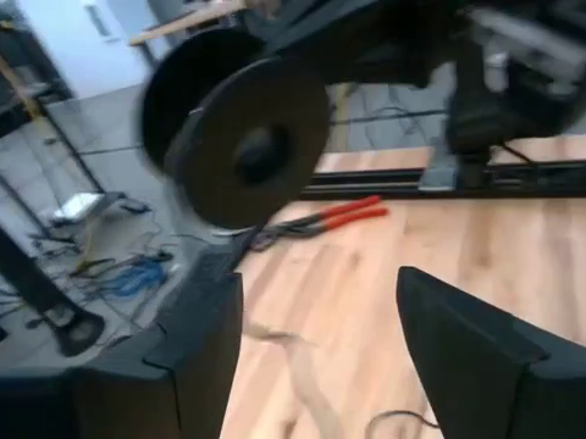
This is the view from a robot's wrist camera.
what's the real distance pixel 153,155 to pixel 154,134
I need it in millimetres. 7 millimetres
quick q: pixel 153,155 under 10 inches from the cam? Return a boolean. true
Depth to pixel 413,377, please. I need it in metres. 0.451 metres
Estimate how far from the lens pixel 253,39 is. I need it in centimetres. 13.8 centimetres
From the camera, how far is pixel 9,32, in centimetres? 220.0 centimetres
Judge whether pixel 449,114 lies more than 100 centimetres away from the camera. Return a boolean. false
